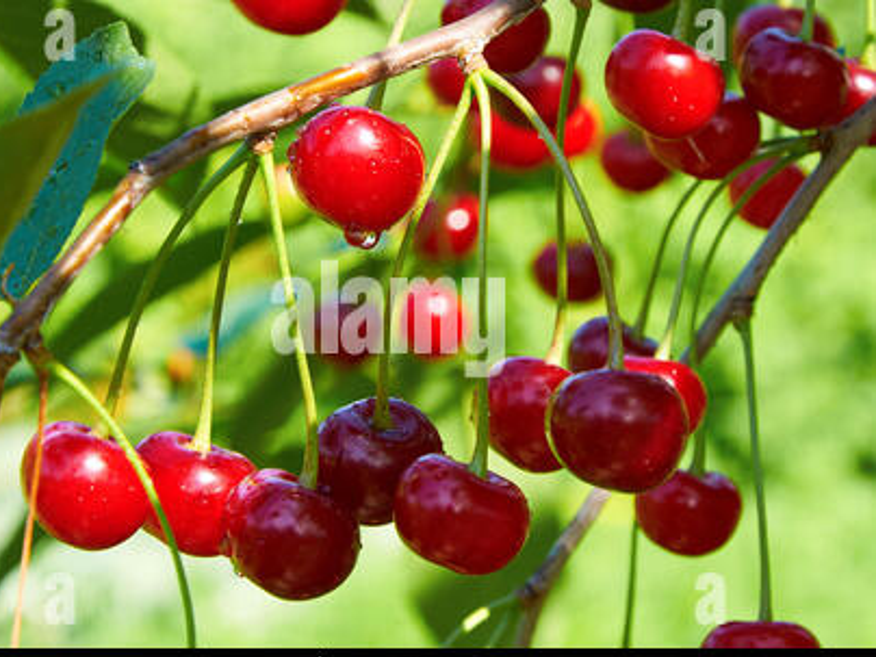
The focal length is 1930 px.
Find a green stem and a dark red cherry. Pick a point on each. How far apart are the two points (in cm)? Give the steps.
Green stem: pixel (400, 259), depth ≈ 28.0 cm
Dark red cherry: pixel (619, 428), depth ≈ 26.9 cm
Difference in the image plane ≈ 3.9 cm
Depth difference = 28.0 - 26.9 = 1.1 cm
Total distance = sqrt(difference in the image plane^2 + depth difference^2) = sqrt(3.9^2 + 1.1^2) = 4.1 cm
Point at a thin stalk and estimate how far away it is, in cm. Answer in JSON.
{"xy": [295, 319], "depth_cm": 27.1}
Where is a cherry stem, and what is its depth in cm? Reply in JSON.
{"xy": [482, 272], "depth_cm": 27.8}
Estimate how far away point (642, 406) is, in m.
0.271
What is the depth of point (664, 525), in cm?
34.1
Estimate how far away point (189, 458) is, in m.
0.289
